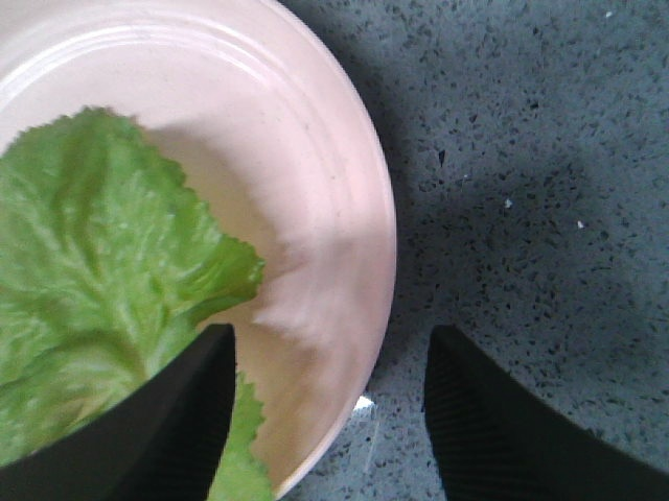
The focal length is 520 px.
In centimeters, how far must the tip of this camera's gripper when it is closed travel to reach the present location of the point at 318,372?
5.1

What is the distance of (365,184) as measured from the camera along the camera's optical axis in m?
0.159

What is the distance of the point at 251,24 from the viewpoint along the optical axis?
17.0 centimetres

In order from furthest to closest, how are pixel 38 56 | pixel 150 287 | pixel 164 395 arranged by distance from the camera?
1. pixel 38 56
2. pixel 150 287
3. pixel 164 395

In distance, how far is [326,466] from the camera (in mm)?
180

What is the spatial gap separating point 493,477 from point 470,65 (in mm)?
142

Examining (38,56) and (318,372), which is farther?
(38,56)

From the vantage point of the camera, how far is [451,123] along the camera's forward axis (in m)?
0.181

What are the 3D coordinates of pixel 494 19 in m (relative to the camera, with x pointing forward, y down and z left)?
(0.181, -0.075, -0.055)

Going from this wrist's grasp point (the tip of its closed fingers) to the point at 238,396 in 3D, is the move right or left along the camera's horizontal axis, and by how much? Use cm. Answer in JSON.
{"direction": "left", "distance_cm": 2.9}

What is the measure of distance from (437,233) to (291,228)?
5.1 centimetres

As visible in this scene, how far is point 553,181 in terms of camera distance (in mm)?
175

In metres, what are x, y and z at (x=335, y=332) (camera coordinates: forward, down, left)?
(0.169, 0.032, 0.000)

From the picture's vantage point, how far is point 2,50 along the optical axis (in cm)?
19.1

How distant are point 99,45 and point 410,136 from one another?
0.387 ft

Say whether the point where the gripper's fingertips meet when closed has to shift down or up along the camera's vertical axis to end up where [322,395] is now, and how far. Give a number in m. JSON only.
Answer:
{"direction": "down", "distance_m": 0.021}

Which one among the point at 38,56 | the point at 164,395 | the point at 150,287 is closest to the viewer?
the point at 164,395

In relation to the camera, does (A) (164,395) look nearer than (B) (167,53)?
Yes

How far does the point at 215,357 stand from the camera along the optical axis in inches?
3.86

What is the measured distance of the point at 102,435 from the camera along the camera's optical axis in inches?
2.84

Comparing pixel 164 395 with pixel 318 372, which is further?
pixel 318 372

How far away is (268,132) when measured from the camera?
18.0cm

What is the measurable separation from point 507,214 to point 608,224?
3.2 cm

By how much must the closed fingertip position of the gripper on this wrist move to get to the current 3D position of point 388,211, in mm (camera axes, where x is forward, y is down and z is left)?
(33, -37, -16)

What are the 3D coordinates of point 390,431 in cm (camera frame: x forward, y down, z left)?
(17.8, 6.8, -1.9)

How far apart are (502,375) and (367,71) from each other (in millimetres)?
124

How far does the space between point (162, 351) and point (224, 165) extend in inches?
2.64
